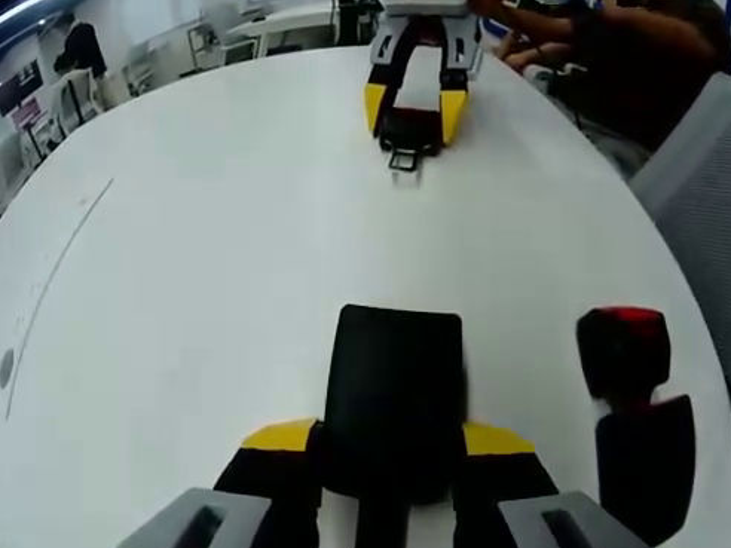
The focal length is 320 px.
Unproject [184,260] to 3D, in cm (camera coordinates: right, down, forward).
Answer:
(-12.2, -0.9, 18.7)

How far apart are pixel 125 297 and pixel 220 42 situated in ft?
7.077

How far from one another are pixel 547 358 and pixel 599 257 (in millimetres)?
94

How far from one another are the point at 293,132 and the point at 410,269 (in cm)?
19.5

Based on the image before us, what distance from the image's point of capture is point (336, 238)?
19.0cm

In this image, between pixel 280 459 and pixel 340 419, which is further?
pixel 340 419

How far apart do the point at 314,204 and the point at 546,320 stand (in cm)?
16.3

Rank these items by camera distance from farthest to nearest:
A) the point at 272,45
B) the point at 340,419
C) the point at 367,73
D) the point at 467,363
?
the point at 272,45, the point at 367,73, the point at 467,363, the point at 340,419

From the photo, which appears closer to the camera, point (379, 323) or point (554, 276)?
point (379, 323)

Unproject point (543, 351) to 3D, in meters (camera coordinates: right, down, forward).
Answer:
(0.090, 0.040, 0.138)

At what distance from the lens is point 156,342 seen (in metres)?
0.151

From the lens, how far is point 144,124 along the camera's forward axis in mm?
375

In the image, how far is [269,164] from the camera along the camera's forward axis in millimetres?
246

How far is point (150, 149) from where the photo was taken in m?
0.305

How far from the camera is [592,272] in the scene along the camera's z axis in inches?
6.49

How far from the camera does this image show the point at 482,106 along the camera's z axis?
1.010ft

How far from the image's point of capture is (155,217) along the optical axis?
218 mm

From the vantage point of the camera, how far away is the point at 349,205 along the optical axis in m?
0.207

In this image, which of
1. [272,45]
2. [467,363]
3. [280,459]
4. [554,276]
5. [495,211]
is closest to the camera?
[280,459]

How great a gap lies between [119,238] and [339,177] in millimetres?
198

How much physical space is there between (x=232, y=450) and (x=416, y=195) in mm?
191

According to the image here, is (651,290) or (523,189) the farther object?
(523,189)

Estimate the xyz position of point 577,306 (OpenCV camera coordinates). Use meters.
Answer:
(0.122, 0.019, 0.151)
